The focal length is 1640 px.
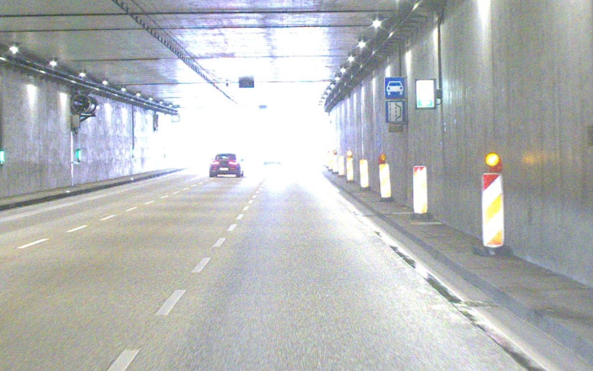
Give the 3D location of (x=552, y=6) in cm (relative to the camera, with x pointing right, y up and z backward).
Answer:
(323, 224, -2073)

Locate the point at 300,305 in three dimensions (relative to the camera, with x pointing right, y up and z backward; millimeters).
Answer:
(45, -1231, -16939)

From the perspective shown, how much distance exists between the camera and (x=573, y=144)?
19295mm

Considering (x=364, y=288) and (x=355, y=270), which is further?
(x=355, y=270)

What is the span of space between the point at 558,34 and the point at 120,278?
20.4ft

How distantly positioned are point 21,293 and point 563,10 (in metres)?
7.26

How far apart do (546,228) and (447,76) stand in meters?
12.8

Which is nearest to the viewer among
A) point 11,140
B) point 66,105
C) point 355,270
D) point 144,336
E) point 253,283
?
point 144,336

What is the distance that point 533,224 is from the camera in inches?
894

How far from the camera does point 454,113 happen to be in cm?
3478

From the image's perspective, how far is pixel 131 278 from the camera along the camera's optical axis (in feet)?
66.1

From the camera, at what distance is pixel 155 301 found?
17365 mm

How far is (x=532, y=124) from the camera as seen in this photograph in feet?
74.6

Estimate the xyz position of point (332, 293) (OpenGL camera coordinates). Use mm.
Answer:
(400, -1197, -18285)

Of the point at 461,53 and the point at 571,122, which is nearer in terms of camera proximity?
the point at 571,122

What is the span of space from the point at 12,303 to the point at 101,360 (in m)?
4.96

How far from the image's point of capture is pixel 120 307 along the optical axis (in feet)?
54.2

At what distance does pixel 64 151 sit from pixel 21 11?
23.3 m

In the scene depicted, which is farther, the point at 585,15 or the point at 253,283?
the point at 253,283

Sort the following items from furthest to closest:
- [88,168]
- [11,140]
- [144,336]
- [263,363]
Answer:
[88,168] → [11,140] → [144,336] → [263,363]

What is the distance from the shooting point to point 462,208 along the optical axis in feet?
108

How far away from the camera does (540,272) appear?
63.5 ft

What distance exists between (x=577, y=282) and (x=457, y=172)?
55.2 feet
